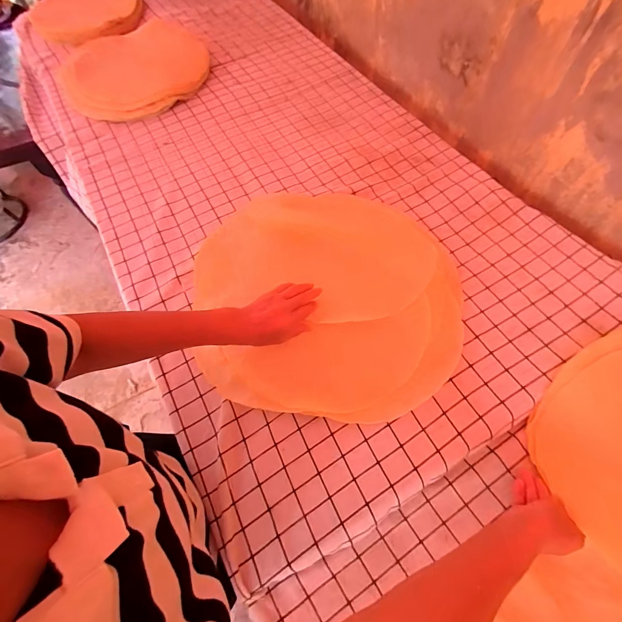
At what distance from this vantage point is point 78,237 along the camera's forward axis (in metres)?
1.689

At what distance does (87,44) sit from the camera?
3.299ft

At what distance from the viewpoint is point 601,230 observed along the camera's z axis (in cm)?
66.1

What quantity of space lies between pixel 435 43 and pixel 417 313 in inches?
28.23

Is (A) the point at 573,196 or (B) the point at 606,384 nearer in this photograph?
(B) the point at 606,384

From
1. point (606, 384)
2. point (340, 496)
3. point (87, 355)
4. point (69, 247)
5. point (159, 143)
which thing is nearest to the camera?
point (87, 355)

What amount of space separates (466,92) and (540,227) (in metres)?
0.392

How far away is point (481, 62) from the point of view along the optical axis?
724 mm

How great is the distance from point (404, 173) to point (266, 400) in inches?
23.35

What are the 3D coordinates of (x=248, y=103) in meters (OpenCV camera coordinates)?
(-0.169, -0.565, 0.894)

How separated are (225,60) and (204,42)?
0.137m

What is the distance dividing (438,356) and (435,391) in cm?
5.8

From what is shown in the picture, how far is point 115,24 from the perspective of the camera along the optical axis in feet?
3.504

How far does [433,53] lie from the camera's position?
823mm

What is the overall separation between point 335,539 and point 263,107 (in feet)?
3.210

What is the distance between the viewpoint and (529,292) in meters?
0.585

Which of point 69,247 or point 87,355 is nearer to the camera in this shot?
point 87,355

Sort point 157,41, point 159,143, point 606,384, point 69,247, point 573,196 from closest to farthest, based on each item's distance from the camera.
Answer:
point 606,384 → point 573,196 → point 159,143 → point 157,41 → point 69,247

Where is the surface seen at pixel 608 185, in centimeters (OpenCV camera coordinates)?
(55.3, -23.4, 61.2)

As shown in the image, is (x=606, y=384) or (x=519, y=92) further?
(x=519, y=92)

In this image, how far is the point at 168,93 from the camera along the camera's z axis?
2.842 feet

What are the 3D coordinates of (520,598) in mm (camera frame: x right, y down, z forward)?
(275, 378, 432)

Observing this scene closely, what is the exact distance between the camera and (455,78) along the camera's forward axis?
795mm
